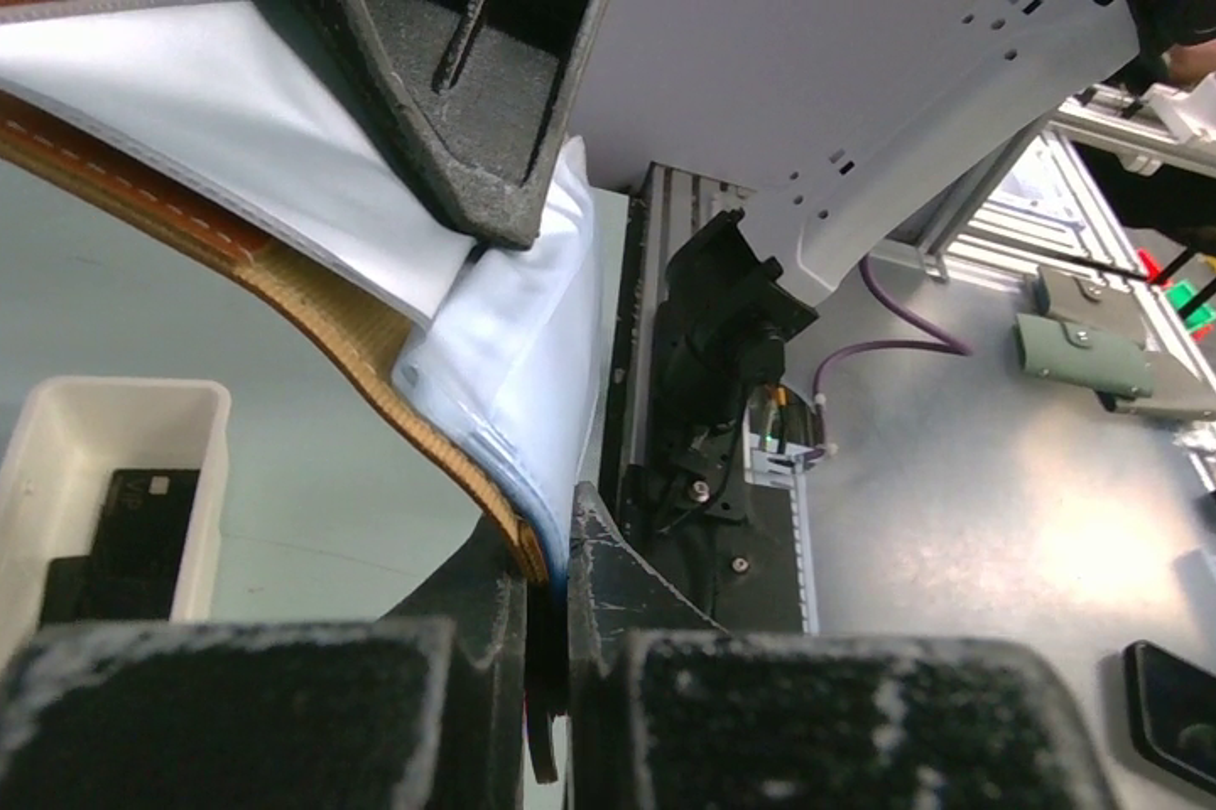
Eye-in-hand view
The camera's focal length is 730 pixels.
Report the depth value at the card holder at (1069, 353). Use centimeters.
approximately 66 centimeters
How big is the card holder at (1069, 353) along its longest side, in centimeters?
approximately 12 centimeters
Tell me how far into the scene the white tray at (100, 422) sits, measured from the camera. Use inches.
approximately 16 inches
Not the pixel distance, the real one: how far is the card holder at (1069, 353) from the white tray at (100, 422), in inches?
approximately 30 inches
